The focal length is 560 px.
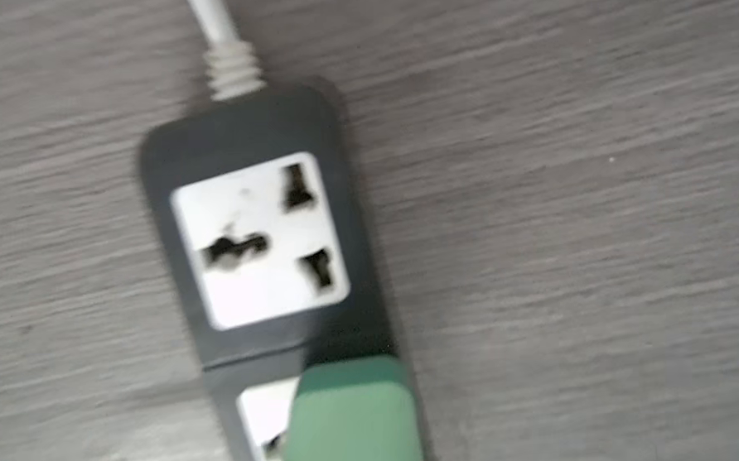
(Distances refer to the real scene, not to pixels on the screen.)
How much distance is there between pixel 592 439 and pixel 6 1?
0.20 meters

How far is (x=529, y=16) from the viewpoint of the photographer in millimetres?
139

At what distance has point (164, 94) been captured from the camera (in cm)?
14.4

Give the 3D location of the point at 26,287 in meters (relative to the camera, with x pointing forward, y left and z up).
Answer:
(0.161, 0.104, -0.016)

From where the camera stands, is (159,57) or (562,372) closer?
(159,57)

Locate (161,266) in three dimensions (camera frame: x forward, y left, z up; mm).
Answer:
(158, 61, -9)

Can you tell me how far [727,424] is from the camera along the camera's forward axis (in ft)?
0.55

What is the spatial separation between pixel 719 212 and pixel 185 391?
15.5 centimetres

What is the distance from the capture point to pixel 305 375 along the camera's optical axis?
5.19 inches

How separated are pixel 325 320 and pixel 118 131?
0.251 ft

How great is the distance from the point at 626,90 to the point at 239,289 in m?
0.11

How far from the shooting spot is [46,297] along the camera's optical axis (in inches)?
6.37

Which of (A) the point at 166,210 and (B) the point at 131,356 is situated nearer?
(A) the point at 166,210

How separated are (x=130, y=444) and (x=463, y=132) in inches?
5.36

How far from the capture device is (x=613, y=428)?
168mm

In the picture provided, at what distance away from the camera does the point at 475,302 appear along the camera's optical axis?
6.26 inches

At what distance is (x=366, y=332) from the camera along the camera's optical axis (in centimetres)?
13.2

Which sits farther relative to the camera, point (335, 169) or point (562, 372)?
point (562, 372)

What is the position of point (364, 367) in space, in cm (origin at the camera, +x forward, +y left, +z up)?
(13.0, 0.2, -2.9)

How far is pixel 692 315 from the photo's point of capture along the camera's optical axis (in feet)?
0.52

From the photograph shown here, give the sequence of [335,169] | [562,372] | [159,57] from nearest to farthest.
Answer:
[335,169]
[159,57]
[562,372]

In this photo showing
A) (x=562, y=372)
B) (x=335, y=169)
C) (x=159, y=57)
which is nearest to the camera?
(x=335, y=169)

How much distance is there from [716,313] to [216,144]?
5.38 inches
